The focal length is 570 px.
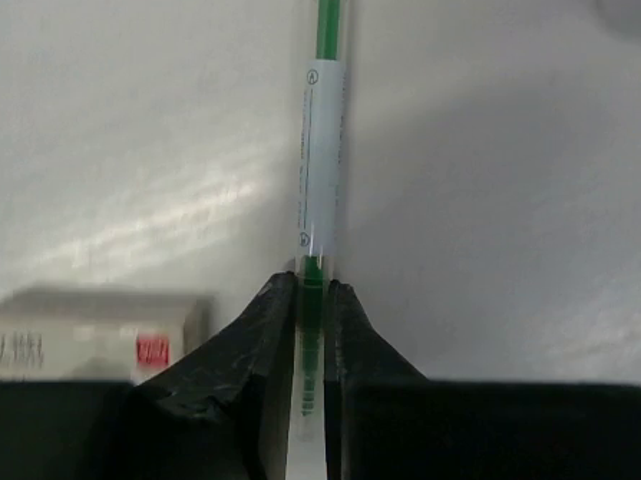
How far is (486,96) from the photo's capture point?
140 mm

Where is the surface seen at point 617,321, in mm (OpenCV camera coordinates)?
(80, 22, 150)

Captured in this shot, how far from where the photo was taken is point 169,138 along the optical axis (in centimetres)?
14.4

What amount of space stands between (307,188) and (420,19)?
50 mm

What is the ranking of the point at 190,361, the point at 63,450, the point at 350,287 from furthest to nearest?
the point at 350,287 → the point at 190,361 → the point at 63,450

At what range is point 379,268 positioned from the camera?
0.149 meters

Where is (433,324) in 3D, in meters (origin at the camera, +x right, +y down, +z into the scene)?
(0.031, 0.023, 0.151)

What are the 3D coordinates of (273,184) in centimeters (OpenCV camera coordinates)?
(-1.2, -1.4, 14.6)

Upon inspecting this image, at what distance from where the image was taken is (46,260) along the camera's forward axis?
15.2cm

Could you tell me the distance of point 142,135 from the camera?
0.145 metres

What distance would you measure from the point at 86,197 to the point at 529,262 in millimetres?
118

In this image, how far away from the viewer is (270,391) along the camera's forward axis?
0.250 feet

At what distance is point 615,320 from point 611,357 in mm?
11

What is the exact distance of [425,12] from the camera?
5.36 inches

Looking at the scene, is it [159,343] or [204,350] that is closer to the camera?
[204,350]

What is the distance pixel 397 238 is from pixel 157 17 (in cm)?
8.2

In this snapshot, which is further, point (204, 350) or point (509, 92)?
point (509, 92)

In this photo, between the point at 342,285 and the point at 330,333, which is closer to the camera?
the point at 330,333

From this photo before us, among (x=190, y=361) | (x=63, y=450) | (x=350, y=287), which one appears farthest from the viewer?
(x=350, y=287)

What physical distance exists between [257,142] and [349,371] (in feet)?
0.252

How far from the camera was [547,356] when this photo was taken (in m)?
0.152

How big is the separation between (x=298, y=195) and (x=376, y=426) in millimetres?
116

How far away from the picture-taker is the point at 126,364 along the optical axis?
0.459 feet
